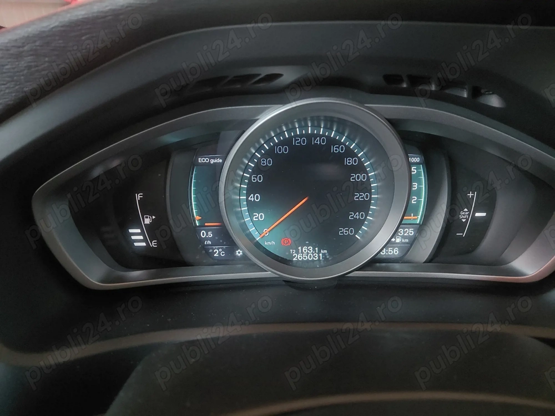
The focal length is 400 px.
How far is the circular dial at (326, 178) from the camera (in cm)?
28.1
